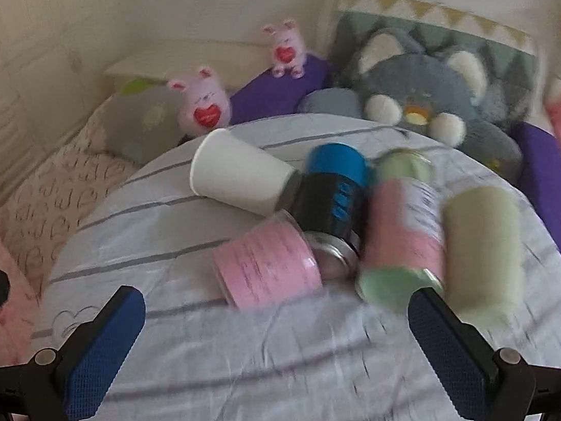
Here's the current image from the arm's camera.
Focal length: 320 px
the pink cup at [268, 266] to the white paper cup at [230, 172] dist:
104 mm.
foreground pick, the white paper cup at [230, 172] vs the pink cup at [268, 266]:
The pink cup.
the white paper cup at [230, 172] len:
88 mm.
